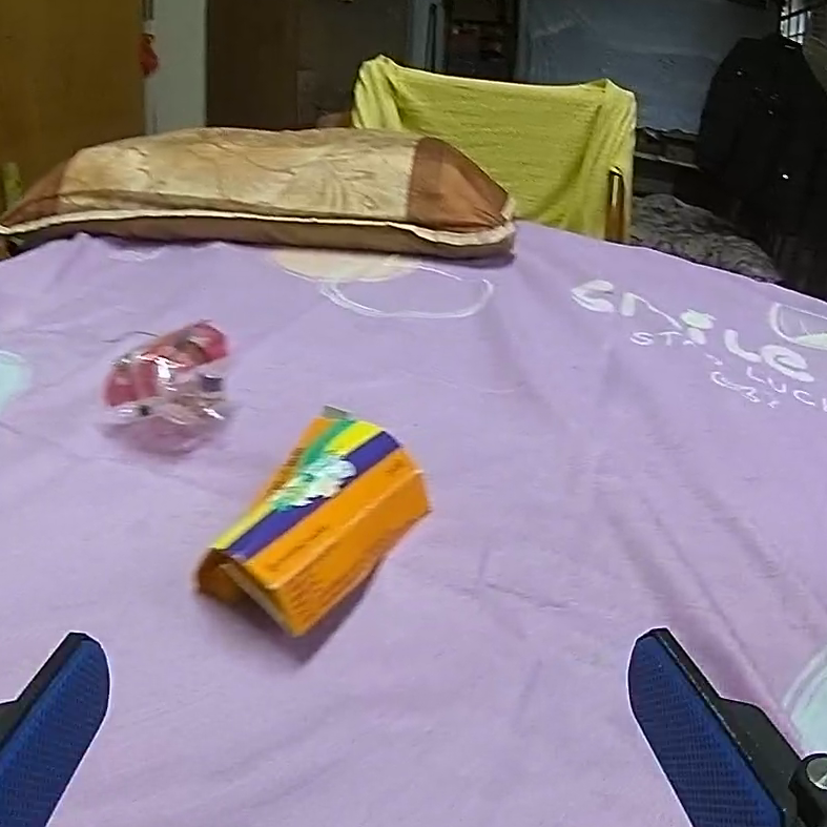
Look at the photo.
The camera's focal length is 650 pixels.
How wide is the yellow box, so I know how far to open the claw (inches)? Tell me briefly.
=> roughly 2.1 inches
